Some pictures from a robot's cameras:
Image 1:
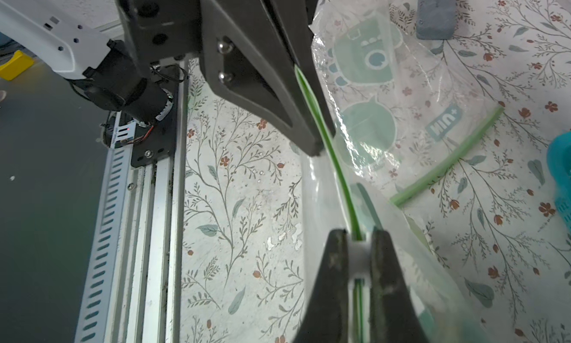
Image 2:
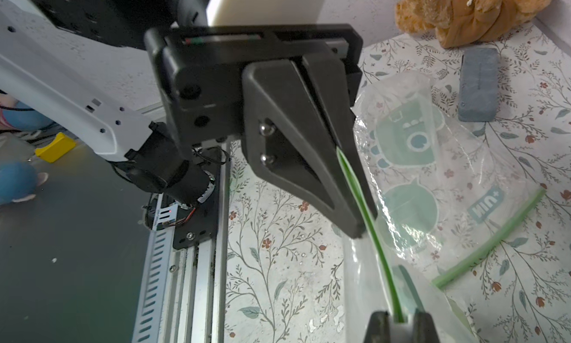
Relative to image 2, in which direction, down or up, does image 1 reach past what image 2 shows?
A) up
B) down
B) down
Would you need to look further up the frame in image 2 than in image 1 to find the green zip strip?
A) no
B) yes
A) no
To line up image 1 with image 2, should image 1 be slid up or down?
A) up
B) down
B) down
